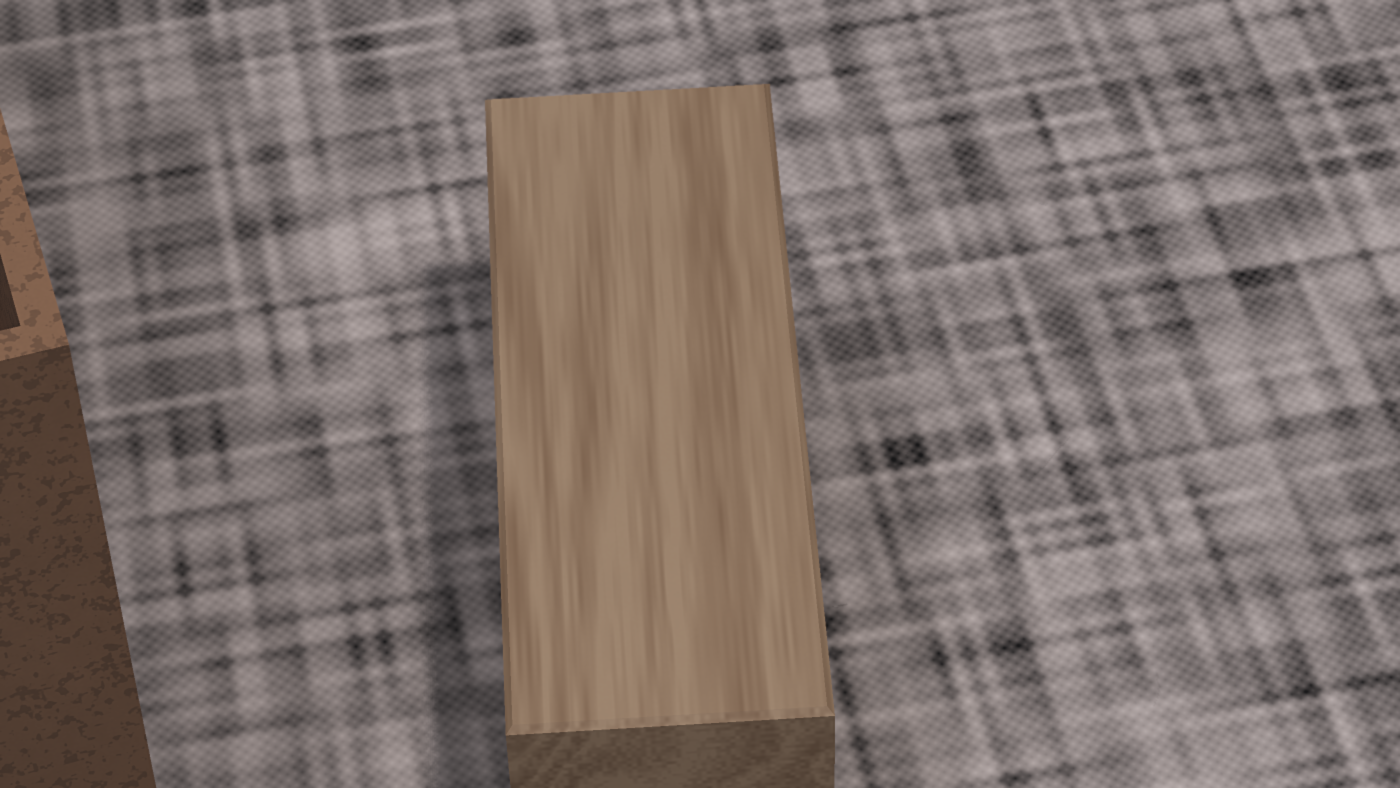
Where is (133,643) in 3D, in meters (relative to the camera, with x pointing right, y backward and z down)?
(-0.114, -0.815, 0.050)

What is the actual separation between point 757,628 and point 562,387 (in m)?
0.069

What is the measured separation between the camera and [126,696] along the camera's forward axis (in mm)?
700

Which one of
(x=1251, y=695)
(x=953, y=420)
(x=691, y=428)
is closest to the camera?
(x=691, y=428)

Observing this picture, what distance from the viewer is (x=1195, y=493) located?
2.742 feet

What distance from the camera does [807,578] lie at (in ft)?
2.361

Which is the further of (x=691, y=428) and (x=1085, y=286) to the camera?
(x=1085, y=286)

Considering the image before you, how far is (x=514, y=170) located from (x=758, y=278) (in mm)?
56

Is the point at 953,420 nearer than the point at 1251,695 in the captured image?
No

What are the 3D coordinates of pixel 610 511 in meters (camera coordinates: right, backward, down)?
(-0.016, -0.731, 0.021)

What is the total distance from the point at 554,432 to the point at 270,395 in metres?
0.132

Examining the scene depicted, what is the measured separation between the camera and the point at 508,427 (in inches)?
29.36

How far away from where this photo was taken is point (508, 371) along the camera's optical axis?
29.74 inches

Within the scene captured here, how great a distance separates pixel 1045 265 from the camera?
88.1 centimetres

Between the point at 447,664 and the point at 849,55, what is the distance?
19.7 cm

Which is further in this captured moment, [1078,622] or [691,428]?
[1078,622]

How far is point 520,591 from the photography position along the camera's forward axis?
719mm

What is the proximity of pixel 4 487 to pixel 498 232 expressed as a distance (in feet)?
0.502

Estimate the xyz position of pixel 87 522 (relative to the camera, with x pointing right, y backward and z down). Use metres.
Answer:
(-0.101, -0.666, 0.021)

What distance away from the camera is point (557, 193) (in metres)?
0.787

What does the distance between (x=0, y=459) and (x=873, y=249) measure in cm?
28.3

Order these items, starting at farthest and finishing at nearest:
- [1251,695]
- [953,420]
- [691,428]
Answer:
[953,420] → [1251,695] → [691,428]

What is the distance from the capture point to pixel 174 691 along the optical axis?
80.6 centimetres
